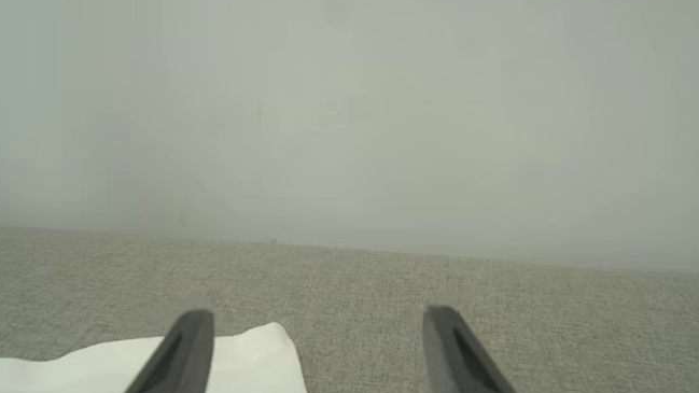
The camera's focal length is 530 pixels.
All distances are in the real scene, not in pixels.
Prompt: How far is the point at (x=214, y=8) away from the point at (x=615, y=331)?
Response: 0.308m

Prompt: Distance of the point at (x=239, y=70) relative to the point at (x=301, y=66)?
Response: 0.044m

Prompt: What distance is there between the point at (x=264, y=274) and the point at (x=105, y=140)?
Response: 0.252m

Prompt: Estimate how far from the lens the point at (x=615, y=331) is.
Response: 0.219m

